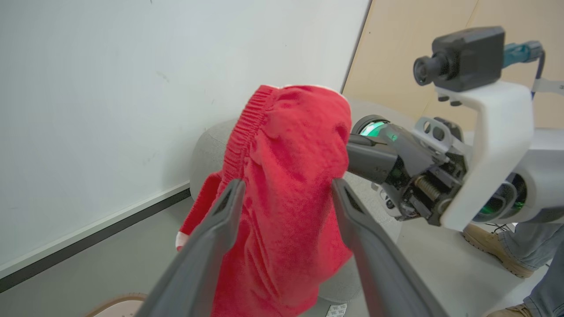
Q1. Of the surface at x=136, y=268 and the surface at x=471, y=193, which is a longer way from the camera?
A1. surface at x=136, y=268

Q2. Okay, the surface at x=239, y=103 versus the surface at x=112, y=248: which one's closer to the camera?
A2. surface at x=112, y=248

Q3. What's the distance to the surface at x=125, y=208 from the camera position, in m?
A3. 0.612

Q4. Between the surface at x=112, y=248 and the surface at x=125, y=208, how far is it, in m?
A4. 0.117

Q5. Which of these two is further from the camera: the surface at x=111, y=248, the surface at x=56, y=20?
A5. surface at x=111, y=248

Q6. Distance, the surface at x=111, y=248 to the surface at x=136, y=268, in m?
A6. 0.110

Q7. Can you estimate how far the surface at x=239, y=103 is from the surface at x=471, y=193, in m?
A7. 0.802

